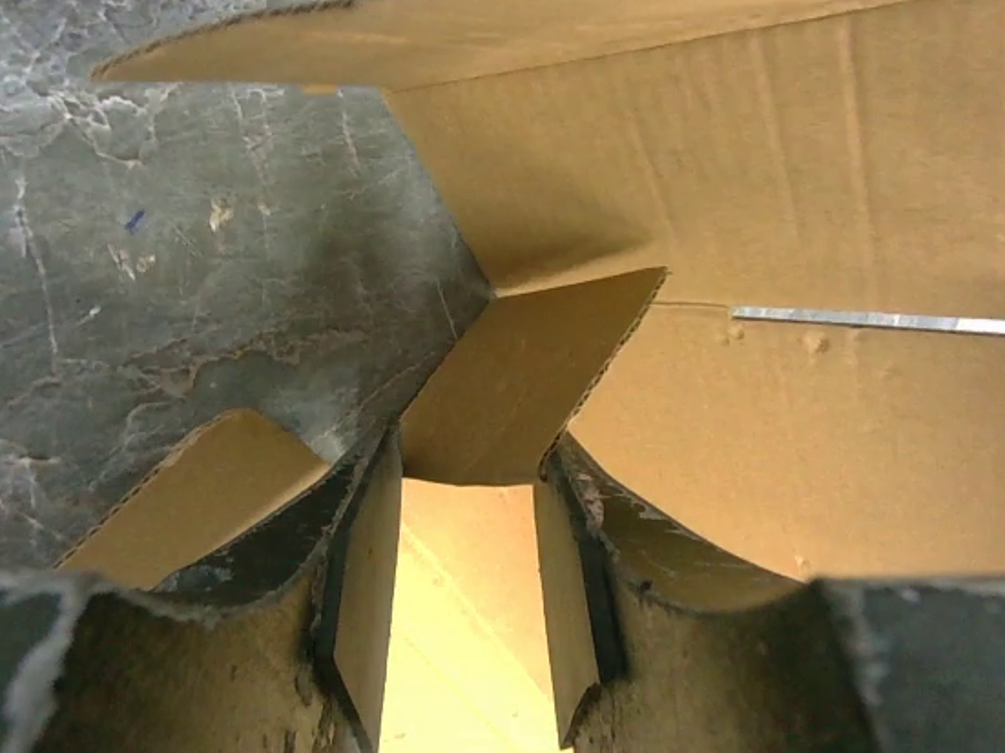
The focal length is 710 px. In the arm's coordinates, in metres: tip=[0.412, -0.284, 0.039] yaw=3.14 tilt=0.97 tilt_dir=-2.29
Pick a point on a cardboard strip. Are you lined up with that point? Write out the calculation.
Cardboard strip: pixel (493, 407)
Spot straight below the gripper: (459, 435)
Gap right in the image ≈ 0.005 m
Gap up in the image ≈ 0.006 m
Image right, in the arm's axes = (cos(yaw), sin(yaw)) = (cos(3.14), sin(3.14)) = (-1.000, 0.002)
Image up, in the arm's axes = (-sin(yaw), cos(yaw)) = (-0.002, -1.000)
Move = gap right × image right + gap up × image up = 0.005 × (-1.000, 0.002) + 0.006 × (-0.002, -1.000) = (-0.005, -0.006) m
Goal = tip + move = (0.412, -0.284) + (-0.005, -0.006) = (0.407, -0.290) m
Distance to move = √((-0.005)² + (-0.006)²) = 0.008 m
Lined up (within 0.02 m)? 0.008 < 0.02, so yes
